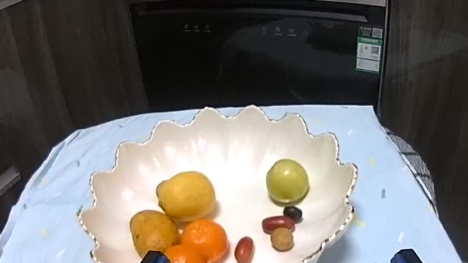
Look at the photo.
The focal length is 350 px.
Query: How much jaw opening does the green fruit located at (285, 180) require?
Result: 4.7 cm
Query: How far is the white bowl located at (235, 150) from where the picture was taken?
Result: 44.5 cm
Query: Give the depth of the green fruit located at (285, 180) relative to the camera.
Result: 37.3 cm
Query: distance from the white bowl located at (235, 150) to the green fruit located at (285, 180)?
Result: 10.2 cm
